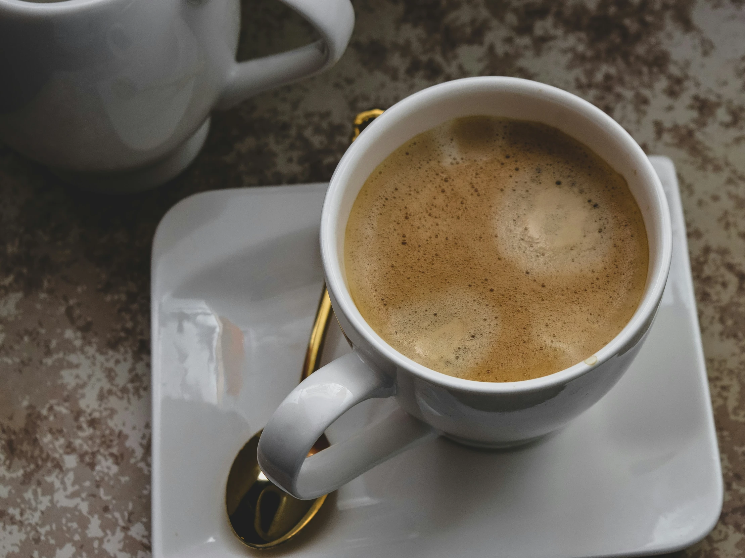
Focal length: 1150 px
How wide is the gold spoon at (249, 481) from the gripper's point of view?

About 2.5cm

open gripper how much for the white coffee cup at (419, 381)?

About 7.6cm

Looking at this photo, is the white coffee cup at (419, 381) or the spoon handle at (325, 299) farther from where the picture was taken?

The spoon handle

